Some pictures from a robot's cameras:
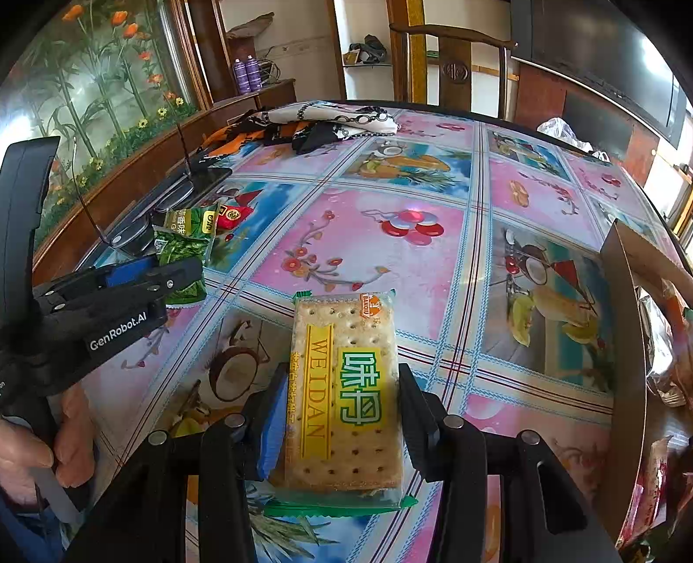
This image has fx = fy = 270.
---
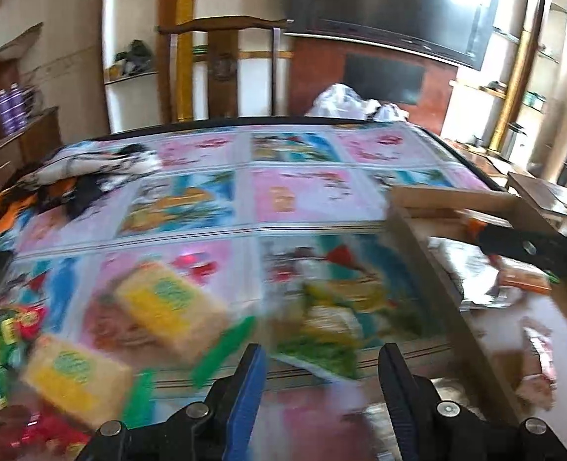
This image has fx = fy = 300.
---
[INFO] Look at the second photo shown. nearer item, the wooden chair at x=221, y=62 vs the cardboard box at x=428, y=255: the cardboard box
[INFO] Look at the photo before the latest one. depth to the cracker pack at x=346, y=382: 10.3 cm
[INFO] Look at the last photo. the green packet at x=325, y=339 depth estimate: 16.9 cm
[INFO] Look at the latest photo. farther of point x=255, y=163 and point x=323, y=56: point x=323, y=56
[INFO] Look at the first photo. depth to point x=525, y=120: 99.6 cm
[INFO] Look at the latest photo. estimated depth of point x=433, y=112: 169.3 cm
